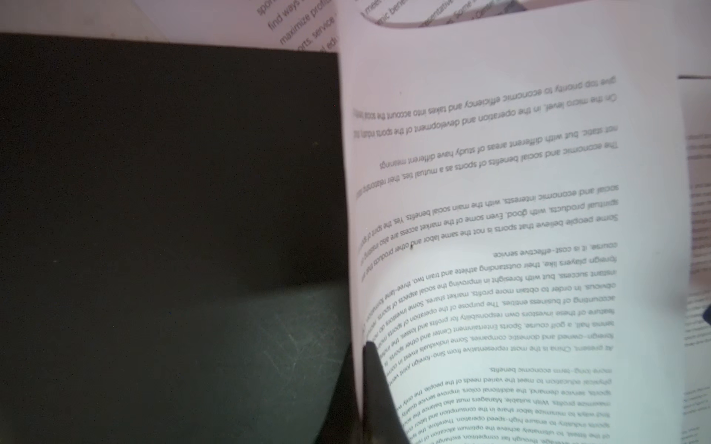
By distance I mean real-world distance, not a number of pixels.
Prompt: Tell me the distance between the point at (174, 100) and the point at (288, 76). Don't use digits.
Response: two inches

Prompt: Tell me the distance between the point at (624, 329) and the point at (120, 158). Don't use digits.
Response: ten inches

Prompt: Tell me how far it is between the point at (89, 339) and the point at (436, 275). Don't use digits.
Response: six inches

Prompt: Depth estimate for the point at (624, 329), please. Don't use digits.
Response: five inches

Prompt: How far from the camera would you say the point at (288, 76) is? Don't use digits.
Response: four inches

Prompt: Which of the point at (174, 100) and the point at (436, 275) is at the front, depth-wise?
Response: the point at (174, 100)

